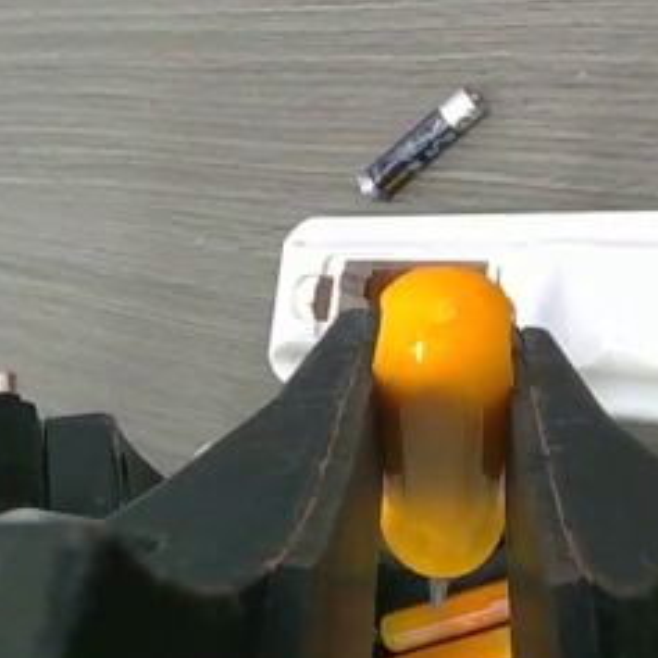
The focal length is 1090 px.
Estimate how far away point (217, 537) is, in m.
0.074
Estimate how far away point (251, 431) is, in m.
0.099
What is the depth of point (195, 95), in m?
0.371
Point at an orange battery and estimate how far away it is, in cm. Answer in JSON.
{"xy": [481, 653], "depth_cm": 25.5}
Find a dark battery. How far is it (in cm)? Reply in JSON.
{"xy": [426, 140], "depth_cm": 30.5}
